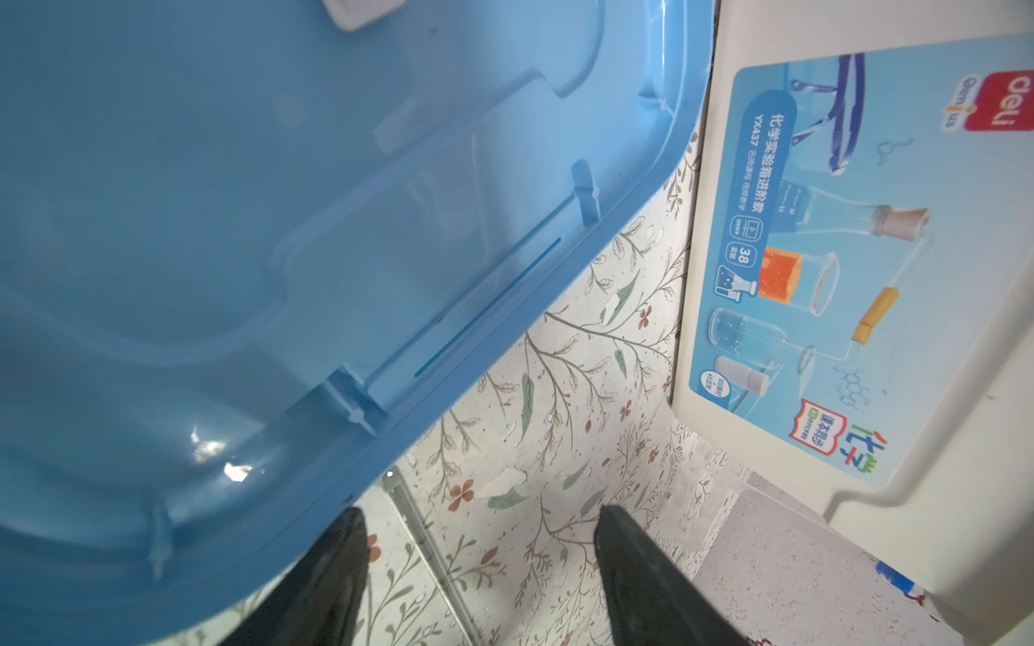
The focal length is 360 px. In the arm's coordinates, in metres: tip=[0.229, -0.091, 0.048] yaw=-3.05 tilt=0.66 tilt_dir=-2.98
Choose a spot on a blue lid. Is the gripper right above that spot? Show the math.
Blue lid: at (303, 209)
Spot straight below the gripper: (408, 437)
Offset right in the image ~ -0.019 m
Offset up in the image ~ 0.073 m
Image right, in the arm's axes = (cos(yaw), sin(yaw)) = (cos(-3.05), sin(-3.05)) = (-0.996, -0.091)
Image up, in the arm's axes = (-sin(yaw), cos(yaw)) = (0.091, -0.996)
Move = offset right * image right + offset up * image up = -0.019 * (-0.996, -0.091) + 0.073 * (0.091, -0.996) = (0.026, -0.071) m
Target = tip + move = (0.229, -0.091) + (0.026, -0.071) = (0.255, -0.162) m
Length of the move = sqrt(0.026**2 + (-0.071)**2) = 0.076 m
Lined up (within 0.02 m)? 0.076 >= 0.02, so no
